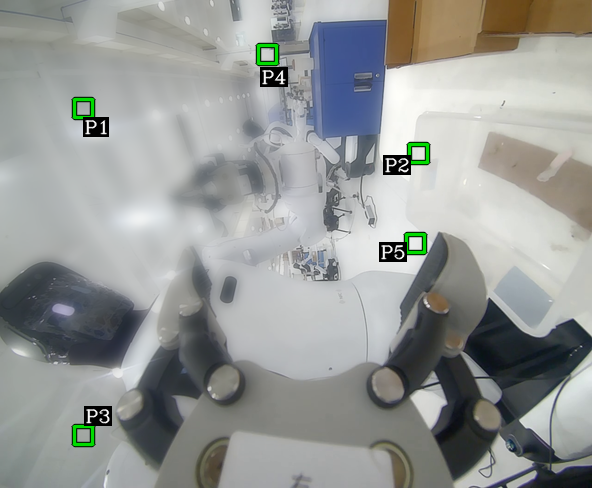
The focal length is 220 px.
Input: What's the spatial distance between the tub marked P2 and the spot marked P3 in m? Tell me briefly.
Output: It's about 4.76 m.
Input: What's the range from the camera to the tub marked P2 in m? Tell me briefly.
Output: I'd estimate 0.40 m.
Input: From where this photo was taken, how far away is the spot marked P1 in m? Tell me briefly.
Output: Its depth is about 3.05 m.
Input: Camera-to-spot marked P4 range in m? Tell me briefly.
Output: The depth is 6.43 m.
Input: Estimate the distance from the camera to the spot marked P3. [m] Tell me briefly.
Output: I'd say 2.51 m.
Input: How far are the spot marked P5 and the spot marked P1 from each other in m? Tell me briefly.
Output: The distance is about 4.92 m.
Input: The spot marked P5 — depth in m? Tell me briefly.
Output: Close to 1.88 m.
